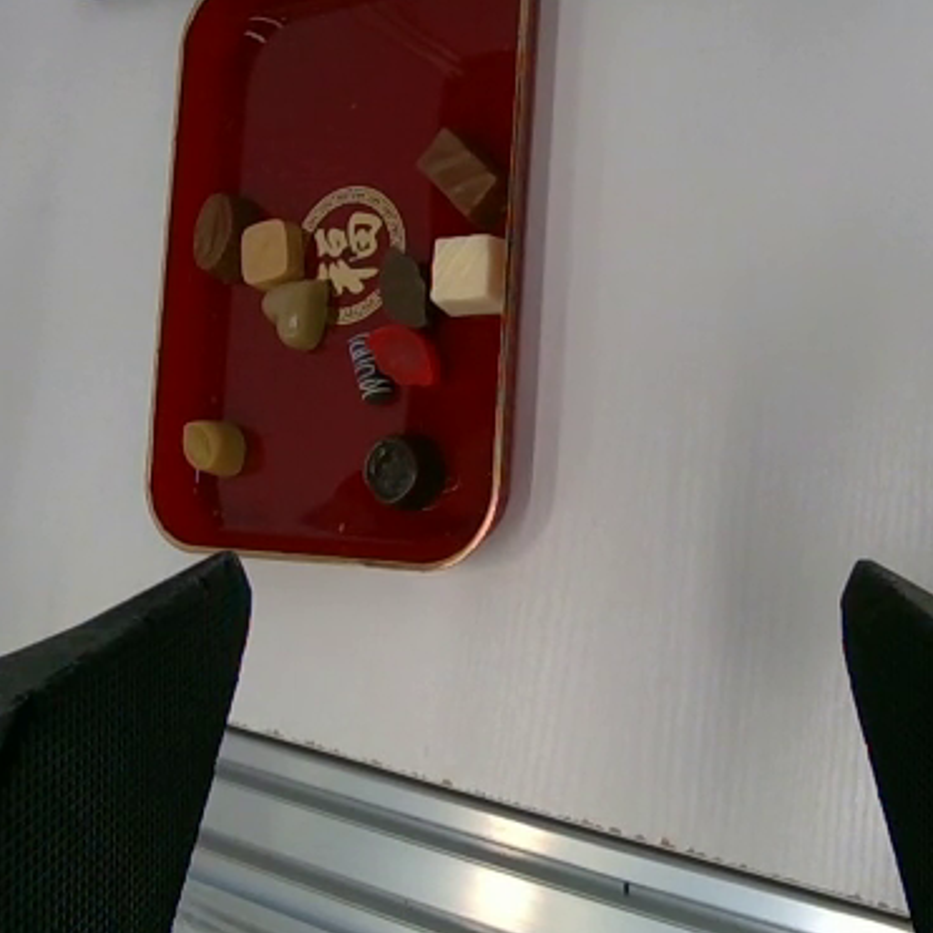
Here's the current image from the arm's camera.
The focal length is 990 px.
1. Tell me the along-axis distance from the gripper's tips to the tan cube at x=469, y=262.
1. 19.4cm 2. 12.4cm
1.
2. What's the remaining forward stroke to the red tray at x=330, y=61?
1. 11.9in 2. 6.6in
1.
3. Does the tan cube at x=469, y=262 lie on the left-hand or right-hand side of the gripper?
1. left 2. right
1.
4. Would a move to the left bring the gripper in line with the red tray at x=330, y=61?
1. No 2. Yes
2.
